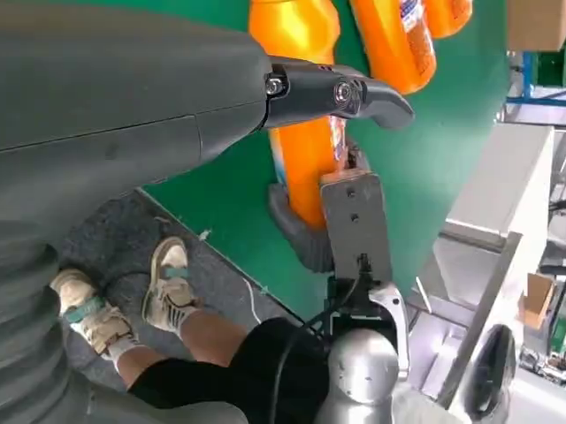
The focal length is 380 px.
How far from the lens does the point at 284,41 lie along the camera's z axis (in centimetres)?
31.9

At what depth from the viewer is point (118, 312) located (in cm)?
106.8

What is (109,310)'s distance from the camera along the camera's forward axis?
1.040m

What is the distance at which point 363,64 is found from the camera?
476 mm

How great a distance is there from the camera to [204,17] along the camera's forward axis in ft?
1.053

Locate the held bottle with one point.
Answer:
(306, 150)

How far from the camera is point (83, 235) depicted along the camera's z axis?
1.009m
